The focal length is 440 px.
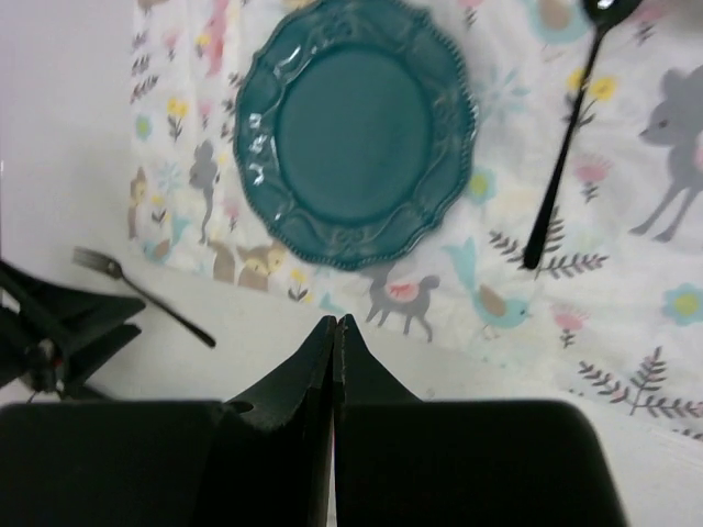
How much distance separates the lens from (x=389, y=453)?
3.1cm

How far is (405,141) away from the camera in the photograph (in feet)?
1.055

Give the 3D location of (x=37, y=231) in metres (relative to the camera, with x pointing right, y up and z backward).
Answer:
(-0.409, 0.046, -0.556)

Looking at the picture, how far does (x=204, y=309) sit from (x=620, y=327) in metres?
0.365

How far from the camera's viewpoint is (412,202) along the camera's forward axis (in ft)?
1.051

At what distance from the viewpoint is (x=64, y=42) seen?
18.96 inches

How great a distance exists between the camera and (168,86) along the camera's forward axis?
0.422 metres

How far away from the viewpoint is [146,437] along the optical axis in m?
0.032

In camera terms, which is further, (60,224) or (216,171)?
(60,224)

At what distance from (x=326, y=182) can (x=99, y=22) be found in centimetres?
32.5

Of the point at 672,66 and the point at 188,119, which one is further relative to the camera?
the point at 188,119

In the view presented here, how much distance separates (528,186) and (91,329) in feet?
1.205

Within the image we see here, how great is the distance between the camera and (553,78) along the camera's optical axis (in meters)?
0.276

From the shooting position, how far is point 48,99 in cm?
50.8

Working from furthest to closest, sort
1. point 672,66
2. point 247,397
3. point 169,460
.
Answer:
point 672,66 > point 247,397 > point 169,460

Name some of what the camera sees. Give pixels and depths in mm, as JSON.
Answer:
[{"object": "spoon", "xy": [568, 137], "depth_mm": 278}, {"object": "teal plate", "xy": [356, 133], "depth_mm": 338}]

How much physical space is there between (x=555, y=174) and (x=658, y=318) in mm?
112

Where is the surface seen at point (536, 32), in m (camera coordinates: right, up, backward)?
(0.118, 0.151, -0.277)
